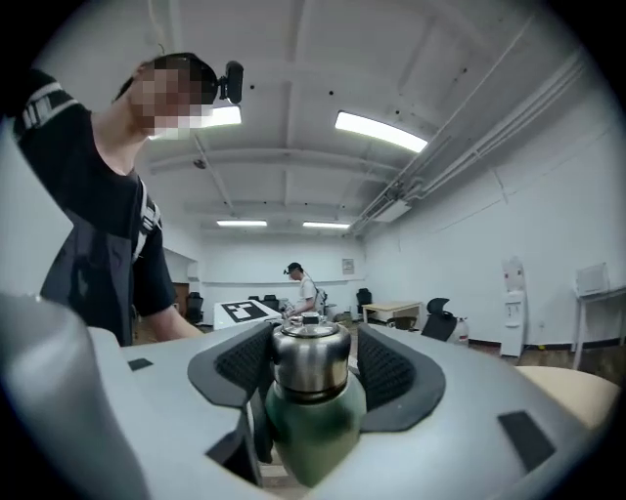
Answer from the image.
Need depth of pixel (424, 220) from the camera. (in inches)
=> I'd estimate 105.1 in.
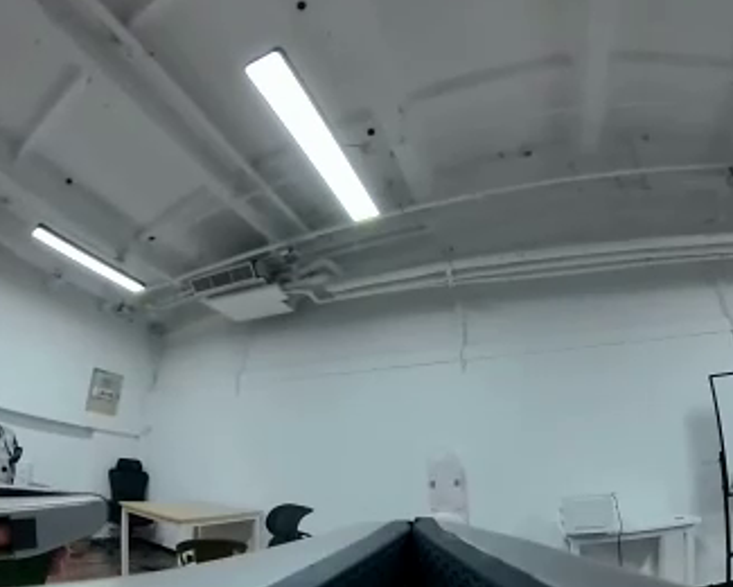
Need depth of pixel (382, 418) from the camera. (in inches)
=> I'd estimate 111.7 in.
